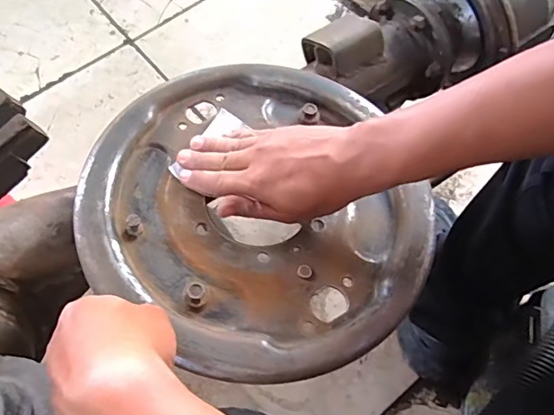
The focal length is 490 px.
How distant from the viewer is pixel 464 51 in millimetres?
596

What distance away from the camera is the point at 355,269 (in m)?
0.40

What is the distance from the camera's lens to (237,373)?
34.5 centimetres

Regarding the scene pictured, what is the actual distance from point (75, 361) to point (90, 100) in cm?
74.2

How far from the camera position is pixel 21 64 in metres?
0.91

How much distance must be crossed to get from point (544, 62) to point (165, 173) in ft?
0.98

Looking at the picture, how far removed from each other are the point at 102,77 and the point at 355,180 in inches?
27.91

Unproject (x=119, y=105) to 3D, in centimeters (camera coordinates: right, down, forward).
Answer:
(-29.2, -18.9, 89.3)

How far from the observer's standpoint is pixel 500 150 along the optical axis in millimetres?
343

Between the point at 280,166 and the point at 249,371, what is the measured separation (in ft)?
0.50

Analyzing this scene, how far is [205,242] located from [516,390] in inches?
14.25

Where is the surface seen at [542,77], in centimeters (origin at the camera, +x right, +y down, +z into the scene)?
(17.0, -8.4, 32.1)

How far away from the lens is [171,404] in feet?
0.73

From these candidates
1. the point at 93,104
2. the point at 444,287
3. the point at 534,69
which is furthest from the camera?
the point at 93,104

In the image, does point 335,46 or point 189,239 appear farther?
point 335,46

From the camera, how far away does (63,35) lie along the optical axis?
940mm

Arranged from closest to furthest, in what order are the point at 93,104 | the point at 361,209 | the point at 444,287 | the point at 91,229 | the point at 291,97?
the point at 91,229
the point at 361,209
the point at 291,97
the point at 444,287
the point at 93,104

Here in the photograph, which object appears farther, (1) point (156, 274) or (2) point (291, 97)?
(2) point (291, 97)

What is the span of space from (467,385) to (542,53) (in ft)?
1.60

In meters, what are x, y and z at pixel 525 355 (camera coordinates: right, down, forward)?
(0.264, 0.158, 0.532)

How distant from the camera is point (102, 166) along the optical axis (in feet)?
1.37

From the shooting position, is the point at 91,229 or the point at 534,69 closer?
the point at 534,69

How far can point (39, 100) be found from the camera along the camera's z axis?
2.896 ft
